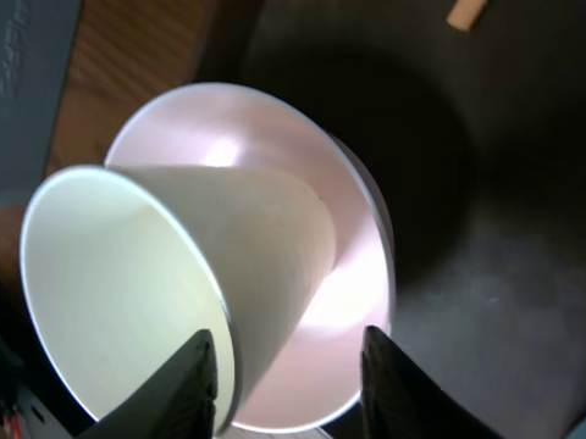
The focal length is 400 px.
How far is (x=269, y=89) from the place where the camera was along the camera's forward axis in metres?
0.161

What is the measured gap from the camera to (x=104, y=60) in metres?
0.203

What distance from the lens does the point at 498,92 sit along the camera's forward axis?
0.125m

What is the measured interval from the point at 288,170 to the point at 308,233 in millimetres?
37

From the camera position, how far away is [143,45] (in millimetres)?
188

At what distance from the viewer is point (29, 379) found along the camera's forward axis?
269mm

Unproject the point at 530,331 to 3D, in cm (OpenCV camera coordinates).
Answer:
(8.1, 3.8, 13.7)

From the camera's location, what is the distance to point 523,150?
0.126 m

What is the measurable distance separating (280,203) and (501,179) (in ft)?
0.239

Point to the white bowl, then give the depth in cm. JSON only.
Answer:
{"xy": [364, 293], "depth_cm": 15.5}

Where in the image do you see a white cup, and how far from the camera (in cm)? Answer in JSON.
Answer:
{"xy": [138, 281], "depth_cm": 13.5}

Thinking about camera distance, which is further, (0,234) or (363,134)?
(0,234)

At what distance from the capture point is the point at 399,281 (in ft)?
0.505

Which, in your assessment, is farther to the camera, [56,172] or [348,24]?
[56,172]

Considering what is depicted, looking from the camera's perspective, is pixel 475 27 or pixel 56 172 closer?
pixel 475 27

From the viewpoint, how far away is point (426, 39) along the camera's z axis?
131 millimetres

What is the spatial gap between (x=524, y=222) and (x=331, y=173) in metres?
0.066

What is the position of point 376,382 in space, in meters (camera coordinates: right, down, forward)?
(0.015, 0.029, 0.071)
